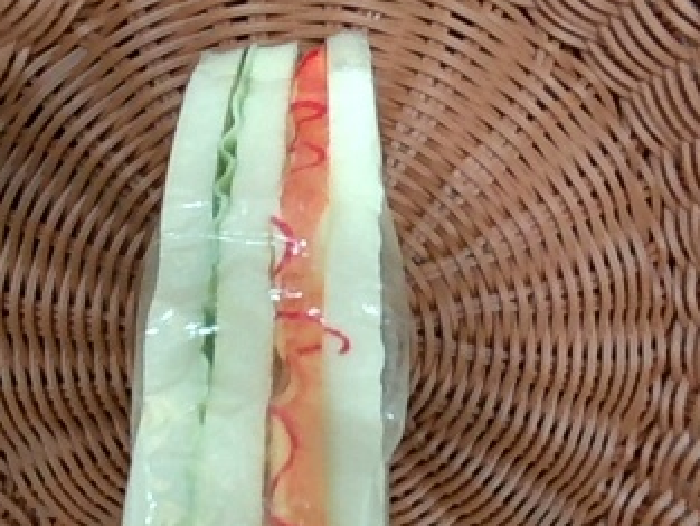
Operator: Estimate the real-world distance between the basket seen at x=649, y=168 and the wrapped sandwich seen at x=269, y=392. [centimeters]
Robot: About 14.2 centimeters.
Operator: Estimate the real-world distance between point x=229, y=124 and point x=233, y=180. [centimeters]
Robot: About 1.7 centimeters.
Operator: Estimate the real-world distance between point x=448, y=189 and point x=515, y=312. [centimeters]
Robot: About 4.2 centimeters.
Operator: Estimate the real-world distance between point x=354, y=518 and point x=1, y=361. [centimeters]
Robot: About 14.8 centimeters.
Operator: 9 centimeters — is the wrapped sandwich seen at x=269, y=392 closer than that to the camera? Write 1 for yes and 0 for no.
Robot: 0
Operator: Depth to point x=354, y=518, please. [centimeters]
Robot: About 16.0 centimeters.
